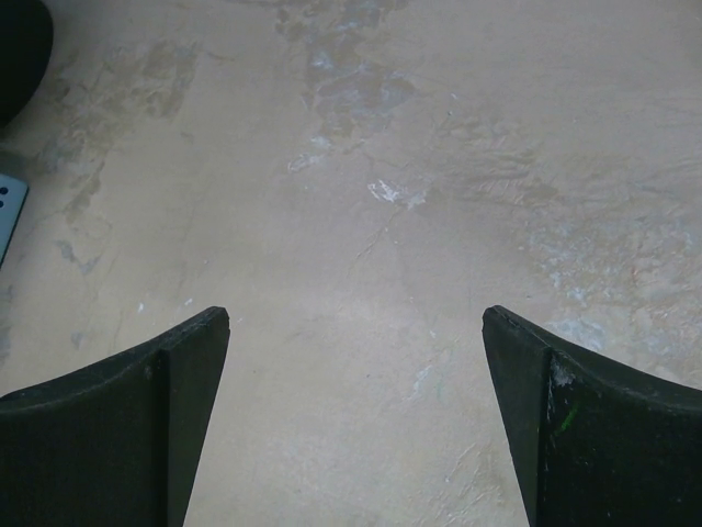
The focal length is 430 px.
Comparing the spot at pixel [23, 360] and the spot at pixel [567, 377], the smaller distance from the camera belongs to the spot at pixel [567, 377].
Looking through the camera, the spot at pixel [135, 237] is about 40.1 cm away.
The spot at pixel [23, 360] and the spot at pixel [657, 500] are 53.4 cm apart.
